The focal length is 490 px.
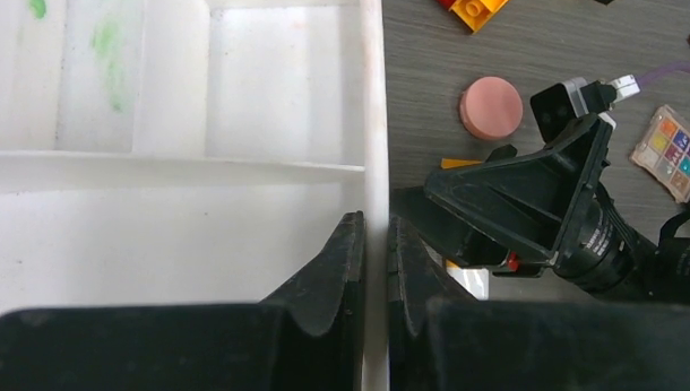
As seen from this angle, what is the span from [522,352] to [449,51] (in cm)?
43.0

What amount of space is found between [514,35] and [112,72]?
0.38 metres

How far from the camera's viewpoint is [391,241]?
0.389 feet

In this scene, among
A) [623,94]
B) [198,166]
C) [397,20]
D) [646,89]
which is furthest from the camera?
[646,89]

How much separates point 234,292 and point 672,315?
0.525 feet

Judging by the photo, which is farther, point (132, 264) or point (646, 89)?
point (646, 89)

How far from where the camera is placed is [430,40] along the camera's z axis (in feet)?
1.40

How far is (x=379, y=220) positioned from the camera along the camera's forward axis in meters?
0.13

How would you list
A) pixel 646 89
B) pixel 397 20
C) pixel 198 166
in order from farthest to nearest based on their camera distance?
1. pixel 646 89
2. pixel 397 20
3. pixel 198 166

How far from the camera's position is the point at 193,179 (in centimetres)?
17.7

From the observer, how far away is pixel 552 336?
0.107 feet

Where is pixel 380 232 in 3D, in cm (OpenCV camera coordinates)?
(0.9, 0.9, 12.6)

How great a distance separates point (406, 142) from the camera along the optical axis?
1.358ft

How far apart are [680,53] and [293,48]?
47.9 centimetres

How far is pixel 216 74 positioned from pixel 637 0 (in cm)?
47.9

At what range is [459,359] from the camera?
0.106 feet

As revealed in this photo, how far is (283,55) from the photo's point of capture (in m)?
0.19

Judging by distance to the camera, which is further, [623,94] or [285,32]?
[623,94]

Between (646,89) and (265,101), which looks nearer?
(265,101)

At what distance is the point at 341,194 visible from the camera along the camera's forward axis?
0.18 meters

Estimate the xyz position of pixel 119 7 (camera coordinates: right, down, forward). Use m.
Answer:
(-0.083, -0.070, 0.182)

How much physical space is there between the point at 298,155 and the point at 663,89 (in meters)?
0.46

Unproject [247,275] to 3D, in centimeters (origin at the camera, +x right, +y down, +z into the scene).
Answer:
(-3.4, 2.8, 17.8)
